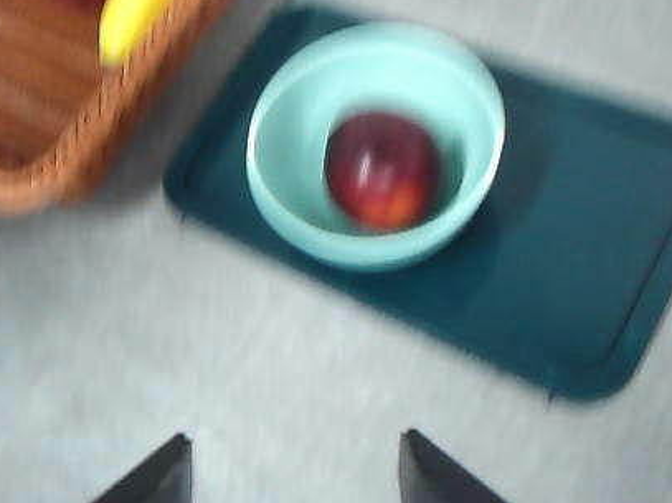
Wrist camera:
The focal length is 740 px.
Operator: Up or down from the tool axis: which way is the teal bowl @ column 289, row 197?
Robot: down
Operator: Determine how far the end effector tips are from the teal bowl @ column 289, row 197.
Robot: 266 mm
